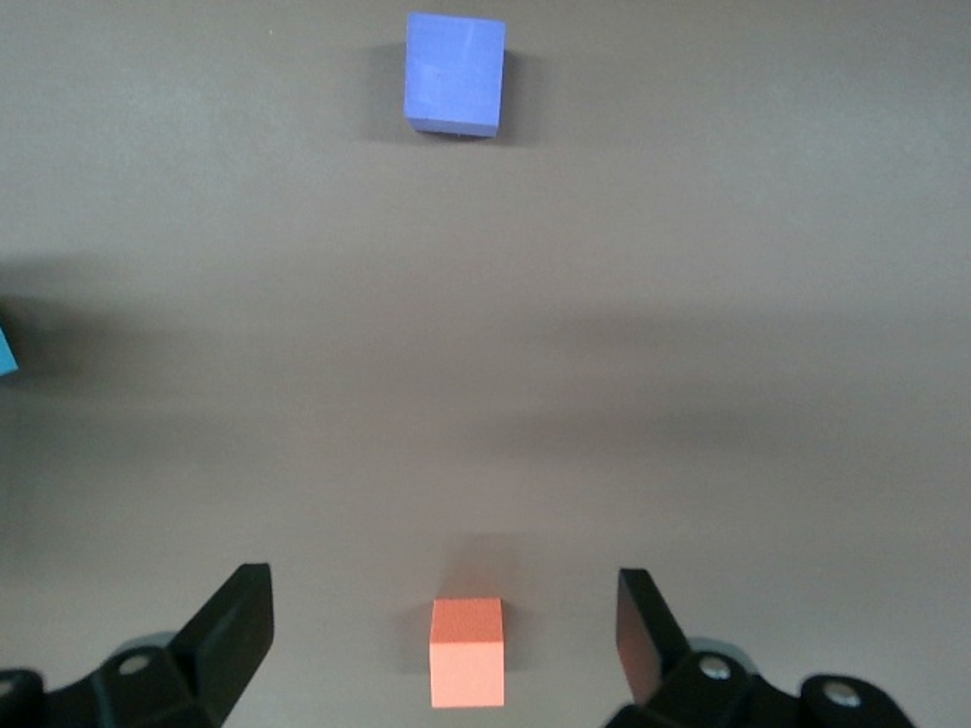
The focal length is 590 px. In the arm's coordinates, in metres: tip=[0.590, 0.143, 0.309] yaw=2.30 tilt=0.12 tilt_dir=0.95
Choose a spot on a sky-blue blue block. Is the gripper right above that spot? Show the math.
Sky-blue blue block: pixel (452, 64)
Going straight down, the gripper lands at: (461, 352)
Offset right in the image ≈ -0.002 m
Offset up in the image ≈ 0.196 m
Image right, in the arm's axes = (cos(yaw), sin(yaw)) = (cos(2.30), sin(2.30)) = (-0.666, 0.746)
Image up, in the arm's axes = (-sin(yaw), cos(yaw)) = (-0.746, -0.666)
Move = offset right × image right + offset up × image up = -0.002 × (-0.666, 0.746) + 0.196 × (-0.746, -0.666) = (-0.145, -0.132) m
New position = tip + move = (0.590, 0.143) + (-0.145, -0.132) = (0.445, 0.011) m
Length of the move = √((-0.145)² + (-0.132)²) = 0.196 m
Lined up (within 0.02 m)? 0.196 ≥ 0.02, so no
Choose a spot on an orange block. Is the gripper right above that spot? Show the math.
Orange block: pixel (466, 648)
Going straight down, the gripper lands at: (461, 352)
Offset right in the image ≈ 0.000 m
Offset up in the image ≈ -0.235 m
Image right, in the arm's axes = (cos(yaw), sin(yaw)) = (cos(2.30), sin(2.30)) = (-0.666, 0.746)
Image up, in the arm's axes = (-sin(yaw), cos(yaw)) = (-0.746, -0.666)
Move = offset right × image right + offset up × image up = 0.000 × (-0.666, 0.746) + (-0.235) × (-0.746, -0.666) = (0.175, 0.157) m
New position = tip + move = (0.590, 0.143) + (0.175, 0.157) = (0.765, 0.300) m
Length of the move = √(0.175² + 0.157²) = 0.235 m
Lined up (within 0.02 m)? 0.235 ≥ 0.02, so no
